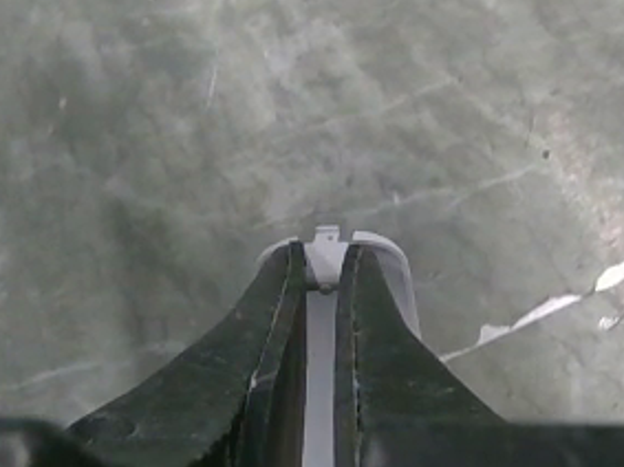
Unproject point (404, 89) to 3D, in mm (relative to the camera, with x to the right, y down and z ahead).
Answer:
(24, -38, 222)

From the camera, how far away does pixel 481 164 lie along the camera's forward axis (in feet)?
0.670

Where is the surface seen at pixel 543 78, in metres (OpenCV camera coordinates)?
(0.057, -0.038, 0.208)

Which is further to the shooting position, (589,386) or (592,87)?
(592,87)

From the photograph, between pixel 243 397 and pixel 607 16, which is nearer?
pixel 243 397

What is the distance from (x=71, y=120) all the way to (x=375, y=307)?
0.572ft

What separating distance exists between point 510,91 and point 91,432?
0.158 metres

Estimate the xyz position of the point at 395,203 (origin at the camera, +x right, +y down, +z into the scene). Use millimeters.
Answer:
(20, -7, 209)

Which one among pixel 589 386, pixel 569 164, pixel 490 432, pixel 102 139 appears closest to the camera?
pixel 490 432

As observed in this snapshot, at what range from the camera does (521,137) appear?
0.667ft

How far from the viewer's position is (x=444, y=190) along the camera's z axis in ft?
0.673

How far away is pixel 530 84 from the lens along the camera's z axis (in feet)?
0.683

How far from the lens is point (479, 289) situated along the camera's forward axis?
19.2 cm

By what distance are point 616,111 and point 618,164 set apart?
1.4 cm

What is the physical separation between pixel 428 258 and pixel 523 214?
24mm

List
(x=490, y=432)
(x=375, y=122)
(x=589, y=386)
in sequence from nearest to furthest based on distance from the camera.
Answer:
(x=490, y=432) < (x=589, y=386) < (x=375, y=122)

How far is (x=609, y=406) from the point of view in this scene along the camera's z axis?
172 mm

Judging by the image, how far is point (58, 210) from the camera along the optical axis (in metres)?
0.248

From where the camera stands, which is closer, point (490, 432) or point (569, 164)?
point (490, 432)

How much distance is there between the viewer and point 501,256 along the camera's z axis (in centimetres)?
19.3

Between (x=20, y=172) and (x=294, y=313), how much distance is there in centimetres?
17.2

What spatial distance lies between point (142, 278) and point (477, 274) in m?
0.087

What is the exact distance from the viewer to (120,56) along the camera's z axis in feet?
0.873
